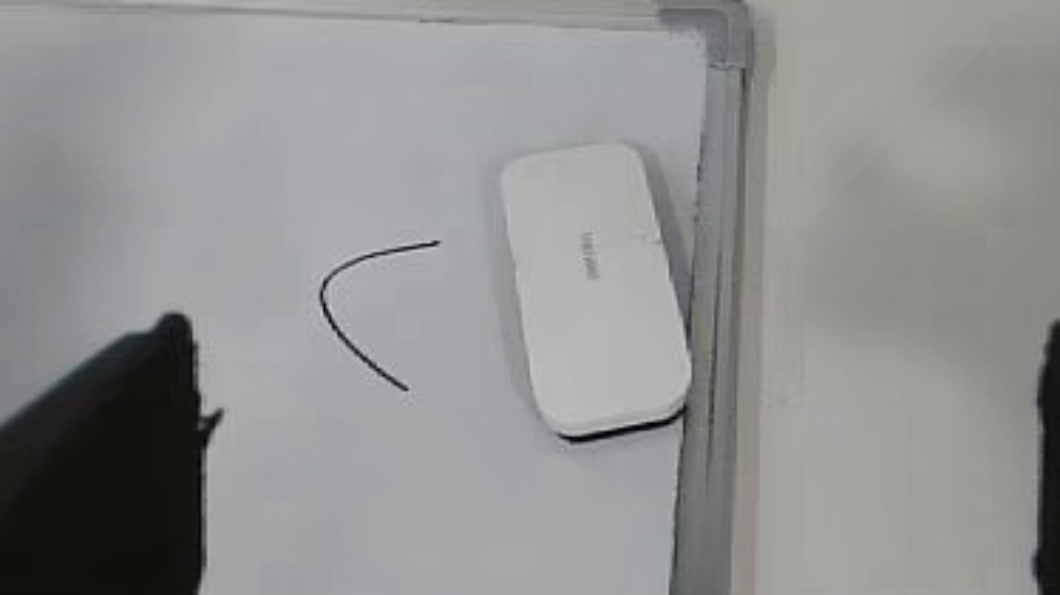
By my estimate, the white rounded rectangular plastic eraser is 57.0 cm from the camera.
From the image, the width of the white rounded rectangular plastic eraser is estimated at 6.2 cm.
